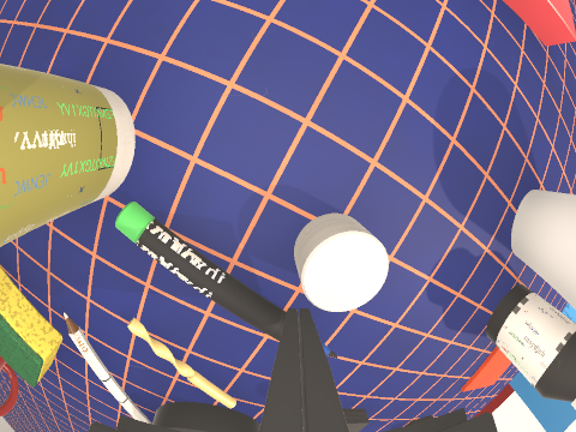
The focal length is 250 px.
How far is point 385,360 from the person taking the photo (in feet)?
0.461

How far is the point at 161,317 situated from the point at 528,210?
22.9 cm

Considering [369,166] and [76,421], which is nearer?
[369,166]

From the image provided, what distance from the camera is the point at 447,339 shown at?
0.144 m

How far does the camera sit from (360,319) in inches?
4.99

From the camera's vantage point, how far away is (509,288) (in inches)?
5.52

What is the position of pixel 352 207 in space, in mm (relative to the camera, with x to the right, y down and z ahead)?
(28, -4, 108)

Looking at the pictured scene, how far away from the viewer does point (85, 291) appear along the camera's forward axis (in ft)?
0.352

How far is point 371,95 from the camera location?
0.095 meters

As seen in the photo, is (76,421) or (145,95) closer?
(145,95)

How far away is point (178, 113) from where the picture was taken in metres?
0.090

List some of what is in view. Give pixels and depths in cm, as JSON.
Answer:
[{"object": "tile", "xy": [489, 371], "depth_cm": 16.9}, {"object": "pencil", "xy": [102, 370], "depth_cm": 11.8}, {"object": "cylinder", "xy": [340, 263], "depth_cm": 8.7}, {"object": "marker", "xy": [201, 271], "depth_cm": 9.6}, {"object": "sponge", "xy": [16, 317], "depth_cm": 8.7}, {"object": "block", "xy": [355, 419], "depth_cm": 14.5}]

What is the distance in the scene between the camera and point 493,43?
0.293 feet

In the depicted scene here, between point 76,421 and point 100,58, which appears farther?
point 76,421

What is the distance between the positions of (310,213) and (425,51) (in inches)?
3.82

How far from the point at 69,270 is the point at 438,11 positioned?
246mm

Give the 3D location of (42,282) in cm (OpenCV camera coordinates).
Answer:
(-15.6, 4.3, 10.3)

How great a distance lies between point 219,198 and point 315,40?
7.8cm
